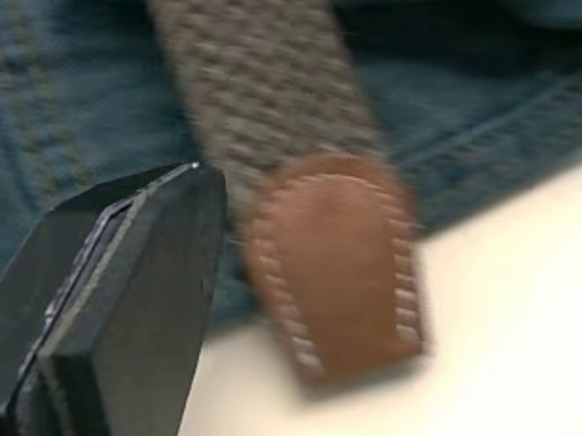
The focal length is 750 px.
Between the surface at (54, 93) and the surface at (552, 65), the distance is 0.10 meters.
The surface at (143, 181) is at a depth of 0.09 meters.
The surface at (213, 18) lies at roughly 0.13 meters from the camera.
